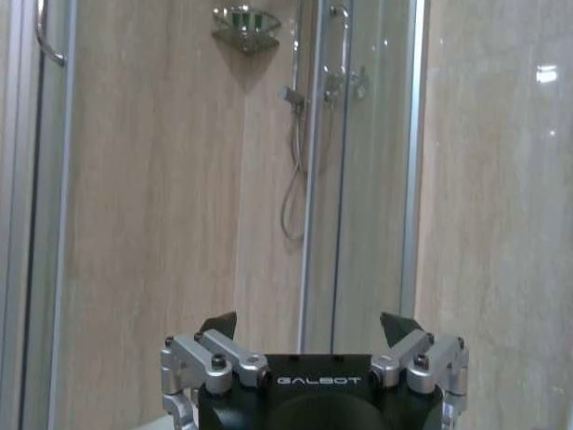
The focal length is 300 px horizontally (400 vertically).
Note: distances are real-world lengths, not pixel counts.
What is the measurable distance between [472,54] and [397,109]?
0.726 ft

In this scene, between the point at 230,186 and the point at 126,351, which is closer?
the point at 126,351

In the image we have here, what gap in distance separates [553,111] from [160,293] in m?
1.328

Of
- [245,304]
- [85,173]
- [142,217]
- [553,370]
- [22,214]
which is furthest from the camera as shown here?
[245,304]

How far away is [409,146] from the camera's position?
923mm

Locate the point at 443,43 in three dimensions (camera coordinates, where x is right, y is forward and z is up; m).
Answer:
(0.462, 0.882, 0.379)

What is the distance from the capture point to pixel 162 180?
1229 mm

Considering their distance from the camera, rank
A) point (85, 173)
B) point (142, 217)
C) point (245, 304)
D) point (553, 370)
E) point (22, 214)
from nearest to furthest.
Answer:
point (553, 370) → point (22, 214) → point (85, 173) → point (142, 217) → point (245, 304)

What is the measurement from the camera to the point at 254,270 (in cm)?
136.0

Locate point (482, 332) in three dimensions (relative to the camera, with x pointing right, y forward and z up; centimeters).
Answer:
(50.8, 76.5, -22.9)

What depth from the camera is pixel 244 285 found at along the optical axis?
1392 millimetres

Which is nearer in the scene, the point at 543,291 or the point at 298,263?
the point at 543,291

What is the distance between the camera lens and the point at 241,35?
4.640 ft

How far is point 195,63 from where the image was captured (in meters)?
1.320

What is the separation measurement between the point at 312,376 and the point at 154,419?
1.351 m

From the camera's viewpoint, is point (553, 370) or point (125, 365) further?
point (125, 365)

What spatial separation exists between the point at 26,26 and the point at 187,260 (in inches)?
29.96

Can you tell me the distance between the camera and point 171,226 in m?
1.260

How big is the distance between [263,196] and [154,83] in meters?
0.550

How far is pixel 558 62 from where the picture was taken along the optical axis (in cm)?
70.8

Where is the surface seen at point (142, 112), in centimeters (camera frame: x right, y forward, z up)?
(-54.8, 116.9, 29.2)

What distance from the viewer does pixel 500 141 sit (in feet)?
2.528

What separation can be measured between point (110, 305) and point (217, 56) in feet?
2.957
